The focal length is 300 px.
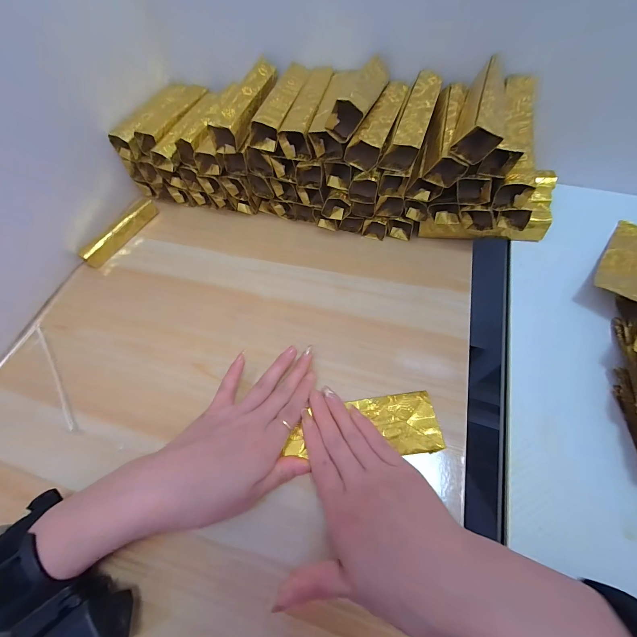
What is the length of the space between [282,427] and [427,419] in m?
0.12

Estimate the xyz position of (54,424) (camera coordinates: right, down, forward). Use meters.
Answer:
(-0.239, 0.096, 0.269)

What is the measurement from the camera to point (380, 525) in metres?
0.19

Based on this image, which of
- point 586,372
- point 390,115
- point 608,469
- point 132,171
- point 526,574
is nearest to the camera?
point 526,574

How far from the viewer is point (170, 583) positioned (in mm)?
209

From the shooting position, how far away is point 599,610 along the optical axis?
0.484ft

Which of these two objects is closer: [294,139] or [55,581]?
[55,581]

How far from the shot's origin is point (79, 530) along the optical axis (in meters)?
0.18

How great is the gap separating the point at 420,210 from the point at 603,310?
20.4 cm

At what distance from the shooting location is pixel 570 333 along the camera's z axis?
28.3 cm

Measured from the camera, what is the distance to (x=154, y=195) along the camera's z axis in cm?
42.3

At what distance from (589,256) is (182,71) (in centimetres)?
56.8

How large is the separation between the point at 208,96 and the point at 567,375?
1.736 feet

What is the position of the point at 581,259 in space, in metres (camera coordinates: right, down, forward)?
(0.290, -0.065, 0.326)

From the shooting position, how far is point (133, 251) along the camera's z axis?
38.3cm

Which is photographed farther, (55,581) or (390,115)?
(390,115)

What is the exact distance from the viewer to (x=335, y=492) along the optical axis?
0.21 meters

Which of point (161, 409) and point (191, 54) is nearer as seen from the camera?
point (161, 409)

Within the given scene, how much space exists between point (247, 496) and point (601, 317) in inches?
13.96

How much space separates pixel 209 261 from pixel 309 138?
17.7cm

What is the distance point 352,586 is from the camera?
0.575 ft

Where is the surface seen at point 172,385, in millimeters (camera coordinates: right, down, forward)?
(-137, 63, 278)

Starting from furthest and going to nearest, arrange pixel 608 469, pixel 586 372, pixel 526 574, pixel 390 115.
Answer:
pixel 390 115 > pixel 586 372 > pixel 608 469 > pixel 526 574
